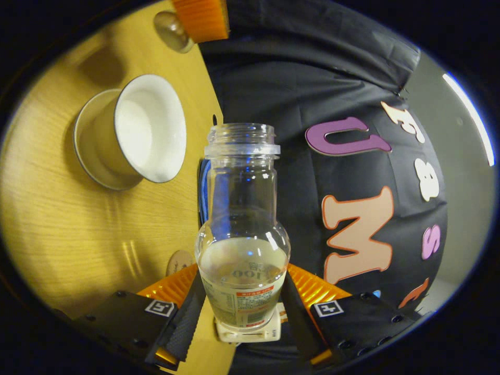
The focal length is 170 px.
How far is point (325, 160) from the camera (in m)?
0.582
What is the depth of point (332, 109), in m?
0.626
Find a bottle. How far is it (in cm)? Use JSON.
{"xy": [242, 244], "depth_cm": 9.0}
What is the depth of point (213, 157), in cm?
8.7
